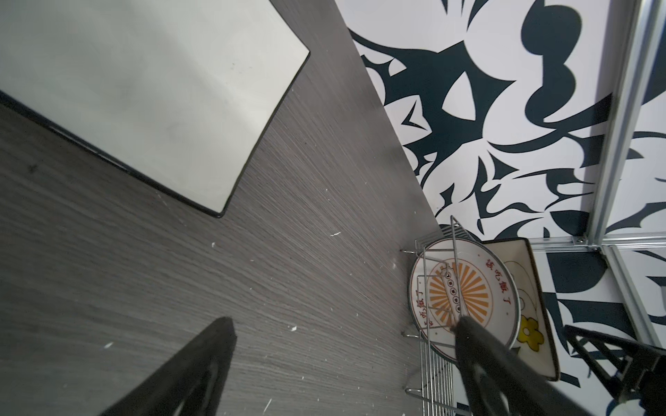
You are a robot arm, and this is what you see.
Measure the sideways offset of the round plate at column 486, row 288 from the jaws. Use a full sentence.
Laterally, the round plate lies away from the gripper tips by 24.8 centimetres to the right.

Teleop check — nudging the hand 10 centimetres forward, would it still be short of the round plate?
yes

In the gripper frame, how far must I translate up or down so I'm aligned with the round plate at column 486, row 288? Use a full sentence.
In gripper coordinates, the vertical correction needed to align with the round plate at column 486, row 288 is 21.3 centimetres down.

